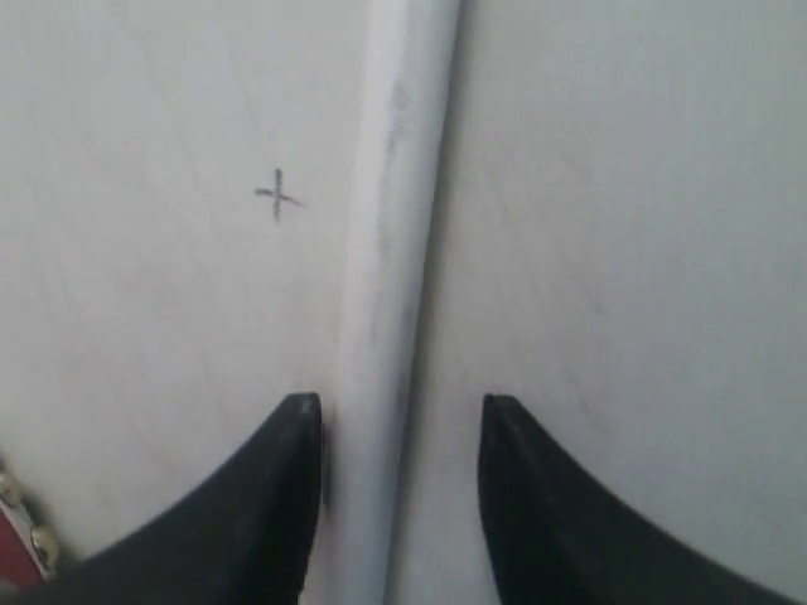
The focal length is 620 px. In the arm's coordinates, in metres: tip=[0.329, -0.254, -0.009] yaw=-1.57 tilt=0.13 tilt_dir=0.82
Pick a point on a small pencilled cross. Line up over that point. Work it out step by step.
Small pencilled cross: pixel (276, 195)
Going straight down, the gripper lands at: (410, 435)
Offset right in the picture ≈ -0.025 m
Offset up in the picture ≈ 0.046 m
Picture right, in the arm's axes = (cos(yaw), sin(yaw)) = (cos(-1.57), sin(-1.57)) = (0.001, -1.000)
Picture up, in the arm's axes = (-sin(yaw), cos(yaw)) = (1.000, 0.001)
Move = offset right × picture right + offset up × picture up = -0.025 × (0.001, -1.000) + 0.046 × (1.000, 0.001) = (0.046, 0.025) m
Goal = tip + move = (0.329, -0.254) + (0.046, 0.025) = (0.375, -0.229) m
Length of the move = √(0.046² + 0.025²) = 0.052 m
Lined up already (within 0.02 m)? 0.052 ≥ 0.02, so no
